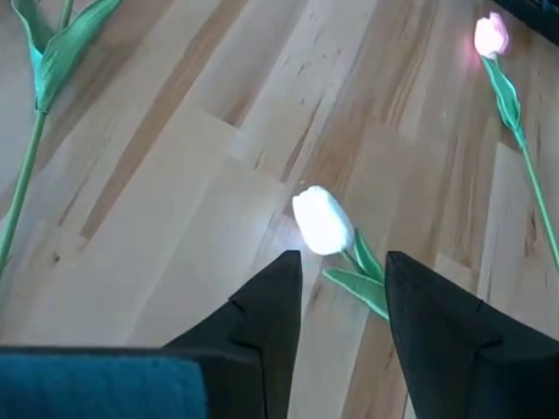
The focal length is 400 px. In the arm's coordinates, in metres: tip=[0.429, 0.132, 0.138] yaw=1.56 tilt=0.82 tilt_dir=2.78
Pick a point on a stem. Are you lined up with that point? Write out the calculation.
Stem: at (12, 216)
Where the gripper would land if it went straight down: (246, 327)
Offset right in the picture ≈ -0.132 m
Offset up in the picture ≈ 0.052 m
Picture right, in the arm's axes = (cos(yaw), sin(yaw)) = (cos(1.56), sin(1.56)) = (0.011, 1.000)
Picture up, in the arm's axes = (-sin(yaw), cos(yaw)) = (-1.000, 0.011)
Move = offset right * picture right + offset up * picture up = -0.132 * (0.011, 1.000) + 0.052 * (-1.000, 0.011) = (-0.053, -0.131) m
Target = tip + move = (0.429, 0.132) + (-0.053, -0.131) = (0.376, 0.001) m
Distance to move = sqrt((-0.053)^2 + (-0.131)^2) = 0.141 m
Lined up (within 0.02 m)? 0.141 >= 0.02, so no
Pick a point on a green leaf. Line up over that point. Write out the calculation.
Green leaf: at (364, 289)
Where the gripper would land if it went straight down: (246, 327)
Offset right in the picture ≈ 0.075 m
Offset up in the picture ≈ 0.026 m
Picture right, in the arm's axes = (cos(yaw), sin(yaw)) = (cos(1.56), sin(1.56)) = (0.011, 1.000)
Picture up, in the arm's axes = (-sin(yaw), cos(yaw)) = (-1.000, 0.011)
Move = offset right * picture right + offset up * picture up = 0.075 * (0.011, 1.000) + 0.026 * (-1.000, 0.011) = (-0.025, 0.075) m
Target = tip + move = (0.429, 0.132) + (-0.025, 0.075) = (0.404, 0.207) m
Distance to move = sqrt((-0.025)^2 + 0.075^2) = 0.079 m
Lined up before the move (within 0.02 m)? 0.079 >= 0.02, so no
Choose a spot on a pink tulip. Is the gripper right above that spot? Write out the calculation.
Pink tulip: at (492, 39)
Where the gripper would land if it went straight down: (246, 327)
Offset right in the picture ≈ 0.234 m
Offset up in the picture ≈ 0.291 m
Picture right, in the arm's axes = (cos(yaw), sin(yaw)) = (cos(1.56), sin(1.56)) = (0.011, 1.000)
Picture up, in the arm's axes = (-sin(yaw), cos(yaw)) = (-1.000, 0.011)
Move = offset right * picture right + offset up * picture up = 0.234 * (0.011, 1.000) + 0.291 * (-1.000, 0.011) = (-0.288, 0.237) m
Target = tip + move = (0.429, 0.132) + (-0.288, 0.237) = (0.141, 0.369) m
Distance to move = sqrt((-0.288)^2 + 0.237^2) = 0.373 m
Lined up (within 0.02 m)? 0.373 >= 0.02, so no
